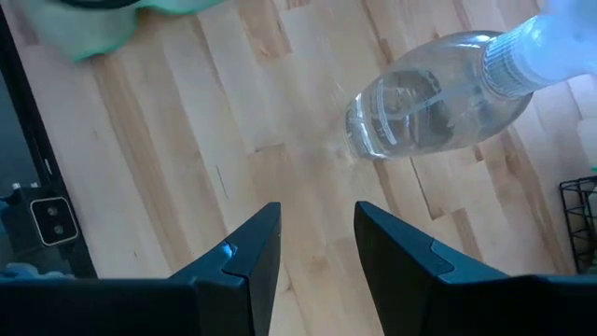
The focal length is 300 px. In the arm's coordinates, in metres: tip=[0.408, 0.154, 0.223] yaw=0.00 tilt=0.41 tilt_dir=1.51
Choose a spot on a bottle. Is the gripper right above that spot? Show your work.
Bottle: at (438, 103)
Where the gripper would land: (302, 193)
Offset right in the picture ≈ 0.074 m
Offset up in the picture ≈ 0.059 m
Picture right, in the arm's axes = (cos(yaw), sin(yaw)) = (cos(0.00), sin(0.00)) = (1.000, 0.000)
Picture up, in the arm's axes = (-sin(yaw), cos(yaw)) = (0.000, 1.000)
Move = offset right * picture right + offset up * picture up = 0.074 * (1.000, 0.000) + 0.059 * (0.000, 1.000) = (0.074, 0.059) m
Goal = tip + move = (0.408, 0.154) + (0.074, 0.059) = (0.482, 0.213) m
Distance to move = sqrt(0.074^2 + 0.059^2) = 0.095 m
Lined up (within 0.02 m)? 0.095 >= 0.02, so no
